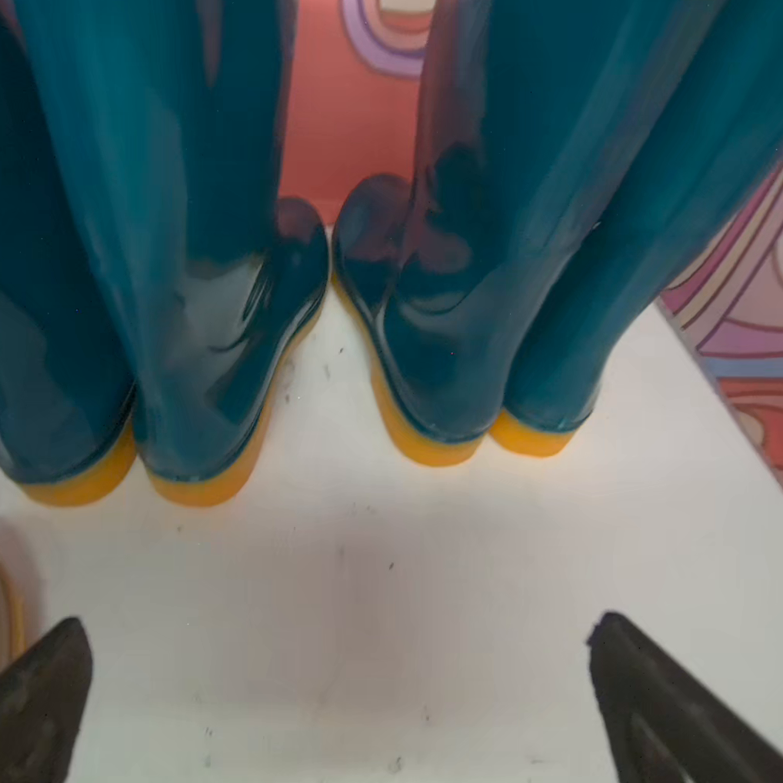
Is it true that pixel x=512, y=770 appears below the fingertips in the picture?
Yes.
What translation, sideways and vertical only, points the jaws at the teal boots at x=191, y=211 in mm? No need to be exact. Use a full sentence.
Lining the jaws up with the teal boots at x=191, y=211 requires a translation of 45 millimeters to the left and 55 millimeters up.
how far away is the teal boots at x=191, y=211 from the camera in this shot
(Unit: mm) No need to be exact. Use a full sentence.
The depth at the teal boots at x=191, y=211 is 148 millimeters.
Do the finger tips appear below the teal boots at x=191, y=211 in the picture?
Yes.
